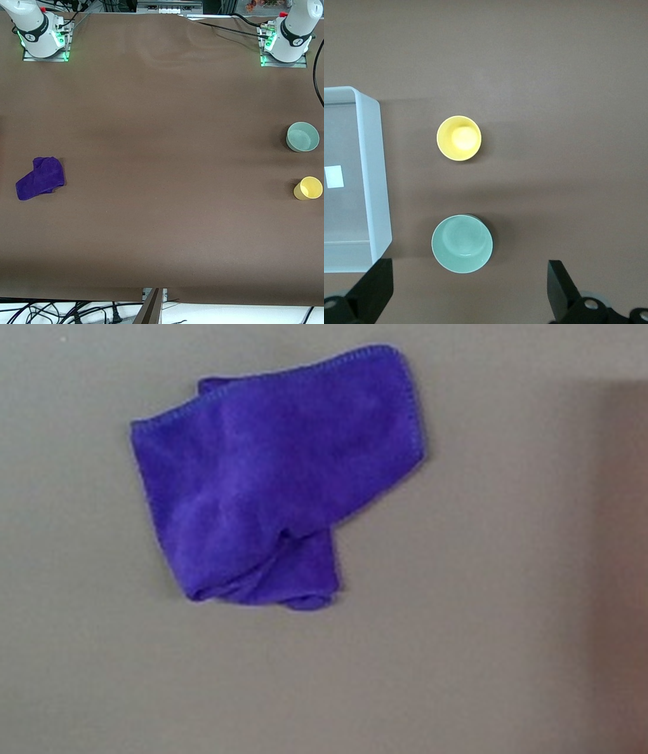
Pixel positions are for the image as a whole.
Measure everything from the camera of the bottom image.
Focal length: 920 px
<question>Looking at the picture, what's the actual width of the cloth @ [279, 473] (centimeters)? A rough figure will do. Just the number.</question>
<answer>17</answer>
<question>How much distance separates the camera from the cloth @ [279, 473] (centimeters)? A rough figure will do. Just the number.</question>
<answer>55</answer>
